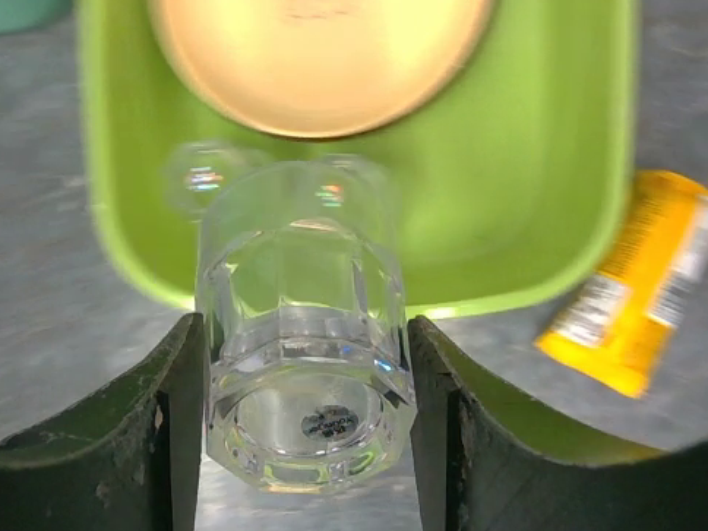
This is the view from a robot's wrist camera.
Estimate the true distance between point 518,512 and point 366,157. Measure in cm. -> 31.4cm
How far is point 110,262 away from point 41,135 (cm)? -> 10.4cm
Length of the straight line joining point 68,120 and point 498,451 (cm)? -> 39.8cm
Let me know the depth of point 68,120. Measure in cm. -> 38.6cm
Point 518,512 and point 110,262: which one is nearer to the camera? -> point 518,512
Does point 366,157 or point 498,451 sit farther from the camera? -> point 366,157
